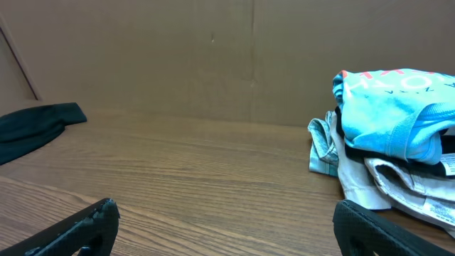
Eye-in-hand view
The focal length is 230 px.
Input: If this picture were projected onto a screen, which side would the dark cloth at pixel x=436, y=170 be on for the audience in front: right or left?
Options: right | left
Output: right
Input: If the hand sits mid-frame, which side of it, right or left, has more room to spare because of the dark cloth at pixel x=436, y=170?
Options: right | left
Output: left
